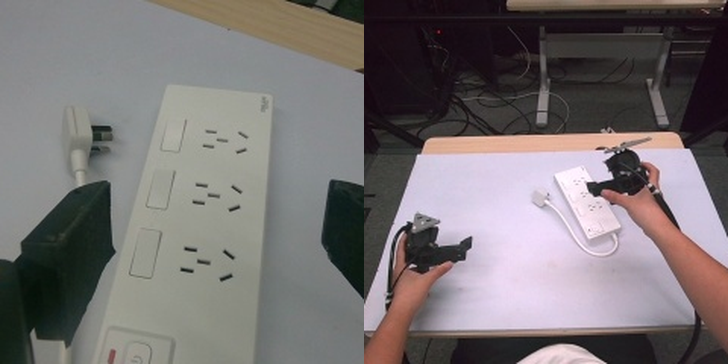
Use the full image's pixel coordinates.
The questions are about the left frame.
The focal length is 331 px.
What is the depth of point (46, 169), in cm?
26.1
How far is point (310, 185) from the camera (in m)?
0.24
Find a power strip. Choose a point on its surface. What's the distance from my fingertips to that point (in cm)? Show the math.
Where the fingertips would meet: pixel (213, 200), depth ≈ 11.2 cm
Power strip: pixel (206, 228), depth ≈ 20.5 cm
Forward = object depth - fingertip depth = 20.5 - 11.2 = 9.3 cm
Right of the fingertips ≈ 0.3 cm
Down from the fingertips ≈ 2.2 cm
Straight-line distance = √(forward² + right² + down²) = √(9.3² + 0.3² + 2.2²) = 9.6 cm
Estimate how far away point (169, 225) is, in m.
0.21
